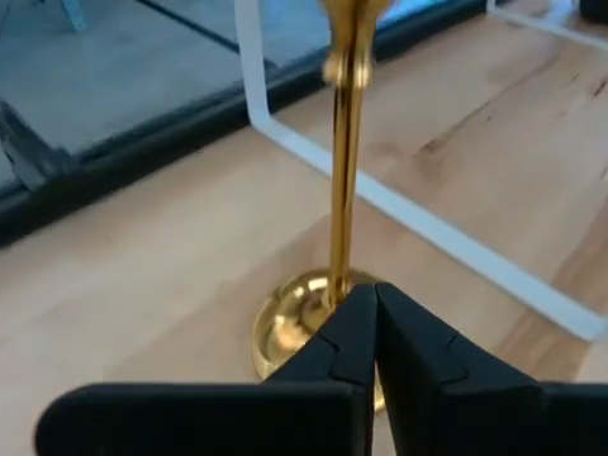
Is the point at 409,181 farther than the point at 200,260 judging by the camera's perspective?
Yes

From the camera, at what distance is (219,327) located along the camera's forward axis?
16.8 cm

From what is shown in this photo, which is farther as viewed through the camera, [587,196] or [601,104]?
[601,104]

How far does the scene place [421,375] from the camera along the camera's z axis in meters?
0.064

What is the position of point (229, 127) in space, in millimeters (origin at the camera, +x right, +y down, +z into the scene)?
(-48, -66, 277)

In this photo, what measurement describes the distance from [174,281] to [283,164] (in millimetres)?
101

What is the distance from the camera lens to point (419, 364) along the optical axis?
6.4 centimetres

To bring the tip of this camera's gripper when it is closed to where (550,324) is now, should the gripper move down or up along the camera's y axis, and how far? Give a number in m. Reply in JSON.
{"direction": "down", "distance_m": 0.020}

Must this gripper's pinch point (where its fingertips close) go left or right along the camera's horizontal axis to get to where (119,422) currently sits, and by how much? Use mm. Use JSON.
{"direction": "left", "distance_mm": 35}

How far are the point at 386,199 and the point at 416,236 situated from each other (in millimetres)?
30

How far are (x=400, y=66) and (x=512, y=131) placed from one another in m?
0.120

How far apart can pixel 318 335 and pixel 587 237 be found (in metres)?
0.187

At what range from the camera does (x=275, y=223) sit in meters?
0.211

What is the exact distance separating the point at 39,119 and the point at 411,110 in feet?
6.293

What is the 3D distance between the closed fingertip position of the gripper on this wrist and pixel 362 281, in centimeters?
7.2

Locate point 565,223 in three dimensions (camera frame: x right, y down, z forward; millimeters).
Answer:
(138, -2, 204)

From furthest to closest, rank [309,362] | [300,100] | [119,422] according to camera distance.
[300,100], [309,362], [119,422]

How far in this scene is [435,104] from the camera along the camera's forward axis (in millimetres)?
296

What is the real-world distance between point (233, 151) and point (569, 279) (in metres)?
0.200

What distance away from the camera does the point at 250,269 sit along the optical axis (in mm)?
189

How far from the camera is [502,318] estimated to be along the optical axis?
165mm

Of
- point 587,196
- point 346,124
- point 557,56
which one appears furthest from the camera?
point 557,56

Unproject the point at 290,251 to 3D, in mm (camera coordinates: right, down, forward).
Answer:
(-6, 11, 196)

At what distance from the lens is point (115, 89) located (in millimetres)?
1932

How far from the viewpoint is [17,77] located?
2039 mm

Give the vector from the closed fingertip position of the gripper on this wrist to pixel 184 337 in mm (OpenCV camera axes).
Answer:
(-66, 23, 57)

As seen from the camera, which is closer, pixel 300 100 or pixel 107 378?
pixel 107 378
